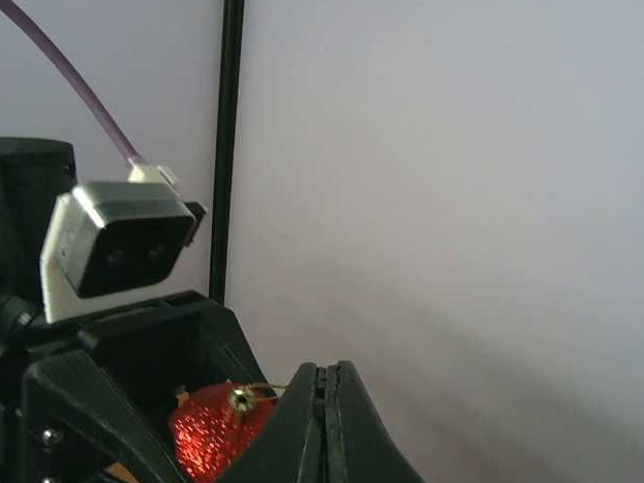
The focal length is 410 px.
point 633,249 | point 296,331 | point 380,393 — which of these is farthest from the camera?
point 296,331

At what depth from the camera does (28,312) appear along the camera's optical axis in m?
0.20

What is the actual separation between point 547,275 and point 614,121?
0.15 m

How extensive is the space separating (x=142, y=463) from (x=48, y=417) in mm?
41

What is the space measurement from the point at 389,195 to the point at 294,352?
0.37 metres

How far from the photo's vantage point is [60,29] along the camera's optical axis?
61.6cm

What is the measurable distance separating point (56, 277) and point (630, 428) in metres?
0.45

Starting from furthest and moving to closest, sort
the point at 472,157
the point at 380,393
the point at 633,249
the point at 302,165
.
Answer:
the point at 302,165
the point at 380,393
the point at 472,157
the point at 633,249

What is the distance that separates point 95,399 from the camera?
0.463 feet

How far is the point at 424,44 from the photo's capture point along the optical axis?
1.542 ft

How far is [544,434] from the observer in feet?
1.35

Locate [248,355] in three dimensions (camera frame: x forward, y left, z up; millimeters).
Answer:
(193, 35, -54)

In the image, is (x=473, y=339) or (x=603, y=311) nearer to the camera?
(x=603, y=311)

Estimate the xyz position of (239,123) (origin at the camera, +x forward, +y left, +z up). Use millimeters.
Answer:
(818, 167, 238)

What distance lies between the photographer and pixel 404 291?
1.753 feet

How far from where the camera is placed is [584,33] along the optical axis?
346 mm

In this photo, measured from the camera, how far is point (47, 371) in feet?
0.47

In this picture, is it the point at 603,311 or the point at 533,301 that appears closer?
the point at 603,311

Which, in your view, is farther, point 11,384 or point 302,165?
point 302,165

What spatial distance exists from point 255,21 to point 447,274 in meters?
0.57

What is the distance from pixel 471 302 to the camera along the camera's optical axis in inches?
18.14

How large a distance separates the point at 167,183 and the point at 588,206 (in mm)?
356

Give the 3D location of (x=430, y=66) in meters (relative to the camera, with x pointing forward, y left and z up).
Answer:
(0.467, -0.126, 0.203)
